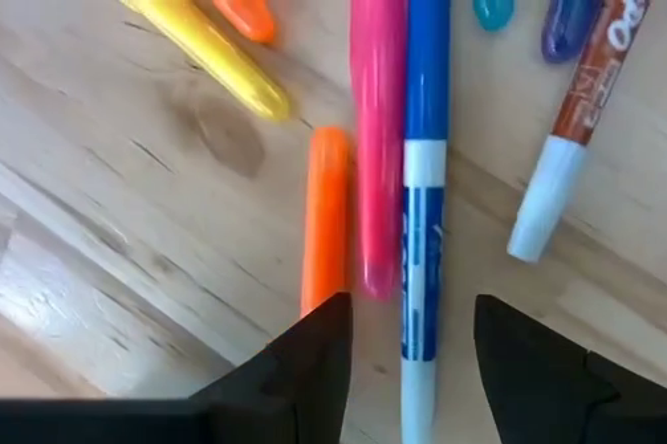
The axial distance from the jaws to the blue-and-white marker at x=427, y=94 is 1.8 centimeters.
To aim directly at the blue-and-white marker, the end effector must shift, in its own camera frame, up.
